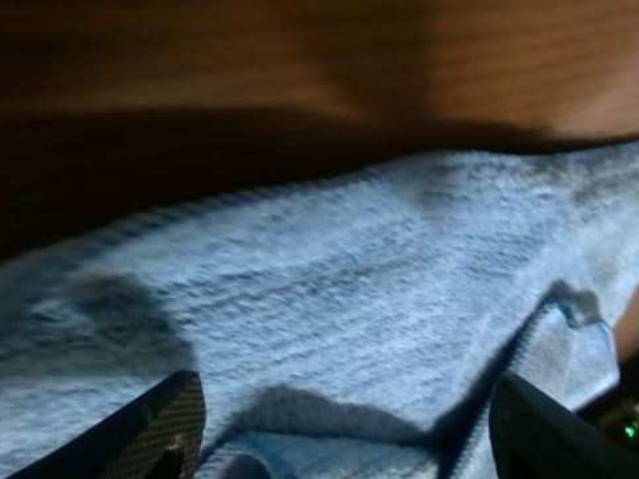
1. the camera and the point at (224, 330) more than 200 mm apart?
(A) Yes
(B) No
(B)
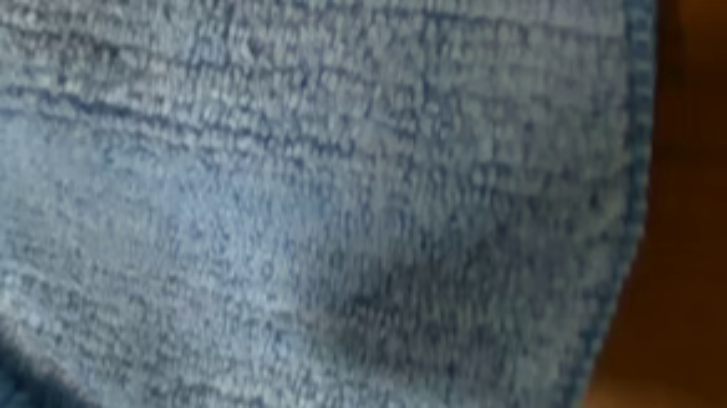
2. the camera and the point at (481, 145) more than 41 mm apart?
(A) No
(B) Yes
(B)
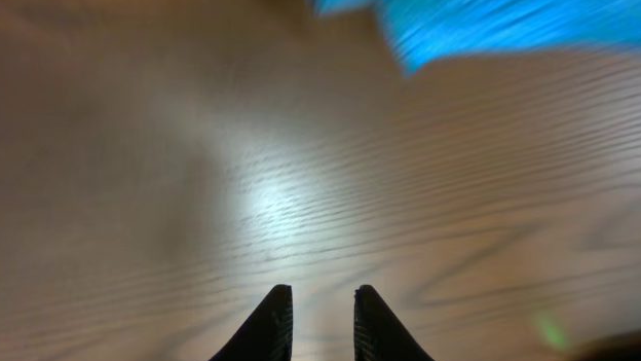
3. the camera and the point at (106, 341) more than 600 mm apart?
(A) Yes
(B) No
(B)
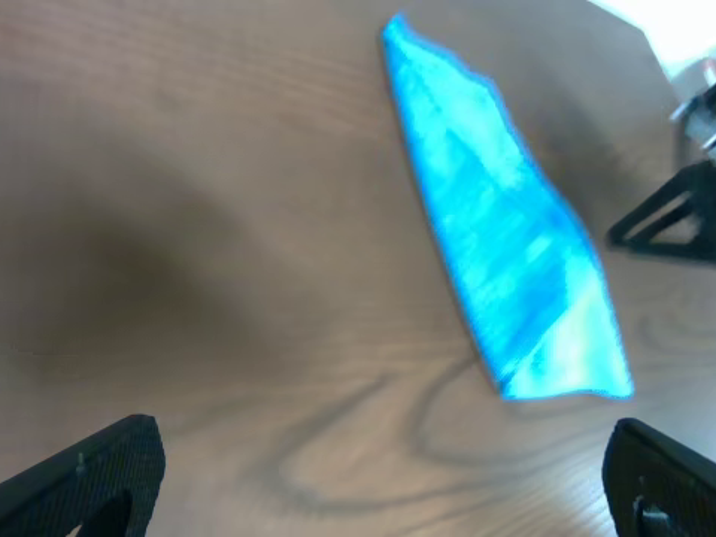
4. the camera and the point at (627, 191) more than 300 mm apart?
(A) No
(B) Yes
(B)
